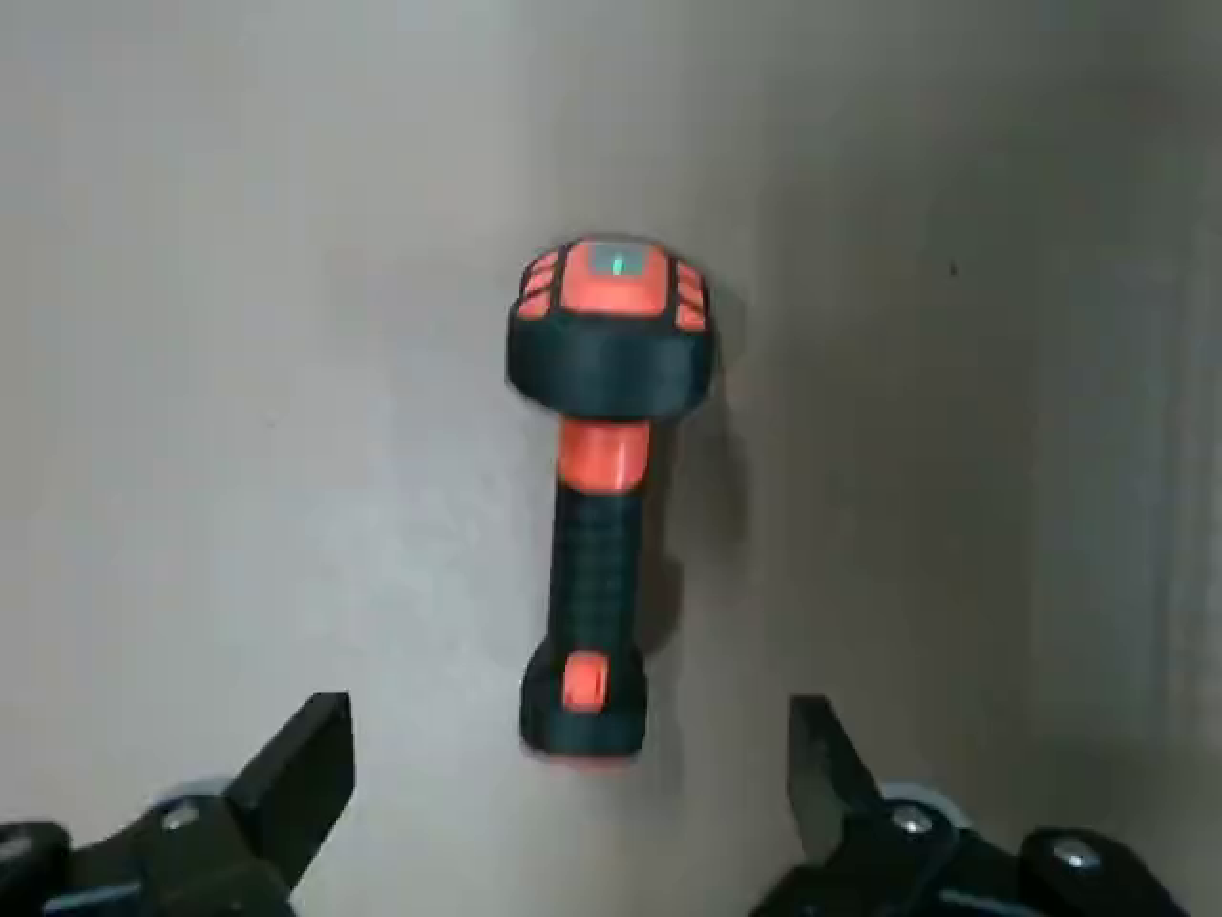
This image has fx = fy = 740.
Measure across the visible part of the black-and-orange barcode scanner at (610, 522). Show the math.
Real span ~ 19.1 cm
Endpoints: (610, 237), (610, 757)
Span in pixels = 757 - 237 = 520 px
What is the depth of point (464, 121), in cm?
30.4
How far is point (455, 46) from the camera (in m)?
0.30
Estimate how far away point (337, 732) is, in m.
0.14
